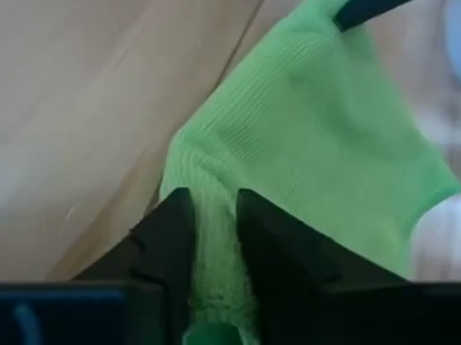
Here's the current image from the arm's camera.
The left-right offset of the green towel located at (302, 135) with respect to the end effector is 4.3cm to the right.
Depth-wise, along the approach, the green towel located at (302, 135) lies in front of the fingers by 6.0cm.
